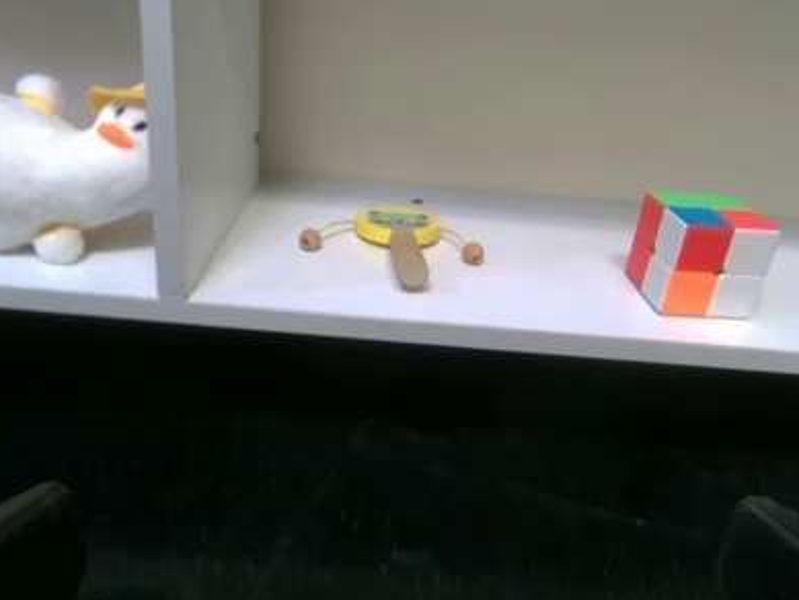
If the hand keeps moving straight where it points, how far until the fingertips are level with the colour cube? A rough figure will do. 9 inches
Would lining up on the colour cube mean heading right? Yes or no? yes
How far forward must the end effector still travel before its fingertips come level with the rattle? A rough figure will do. 12 inches
